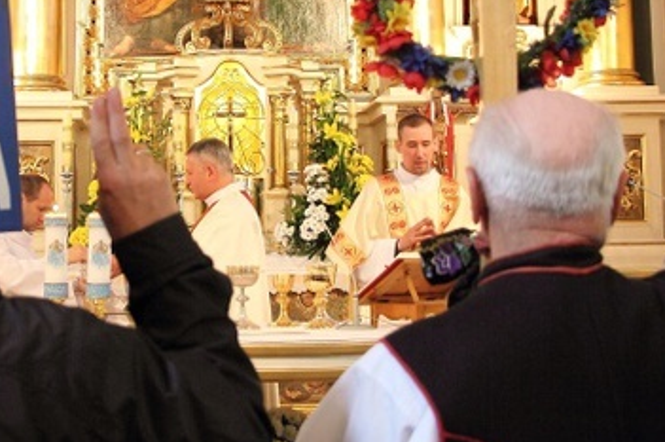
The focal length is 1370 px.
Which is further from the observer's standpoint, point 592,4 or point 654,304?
point 592,4

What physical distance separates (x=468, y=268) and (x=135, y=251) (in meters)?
1.14

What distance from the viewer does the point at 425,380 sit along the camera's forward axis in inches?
78.4

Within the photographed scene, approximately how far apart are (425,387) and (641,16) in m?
10.8

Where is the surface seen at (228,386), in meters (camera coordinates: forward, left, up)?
(1.73, 0.13, -0.21)

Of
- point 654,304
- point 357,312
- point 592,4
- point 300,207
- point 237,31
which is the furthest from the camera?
point 237,31

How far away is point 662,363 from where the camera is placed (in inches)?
81.9

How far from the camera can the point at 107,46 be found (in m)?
11.6

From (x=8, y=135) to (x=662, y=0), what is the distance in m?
10.6

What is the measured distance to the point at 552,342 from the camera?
201 centimetres

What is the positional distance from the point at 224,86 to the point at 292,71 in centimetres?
59

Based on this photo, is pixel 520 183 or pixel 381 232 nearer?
pixel 520 183

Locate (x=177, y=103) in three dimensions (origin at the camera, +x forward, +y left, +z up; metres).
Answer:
(10.86, 1.24, 0.94)

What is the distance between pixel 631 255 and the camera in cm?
1115

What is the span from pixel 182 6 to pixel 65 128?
1590 millimetres

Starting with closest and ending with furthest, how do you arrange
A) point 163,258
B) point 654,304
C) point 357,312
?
point 163,258 < point 654,304 < point 357,312

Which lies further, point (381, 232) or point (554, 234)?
point (381, 232)

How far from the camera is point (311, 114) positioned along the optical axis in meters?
11.1

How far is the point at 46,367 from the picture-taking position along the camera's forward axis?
1605 mm

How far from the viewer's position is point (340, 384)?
209 centimetres

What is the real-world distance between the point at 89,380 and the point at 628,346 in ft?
2.73

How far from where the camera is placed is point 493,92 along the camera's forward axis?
10.8 feet

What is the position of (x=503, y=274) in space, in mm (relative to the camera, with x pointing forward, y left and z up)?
(2054, -249, -77)
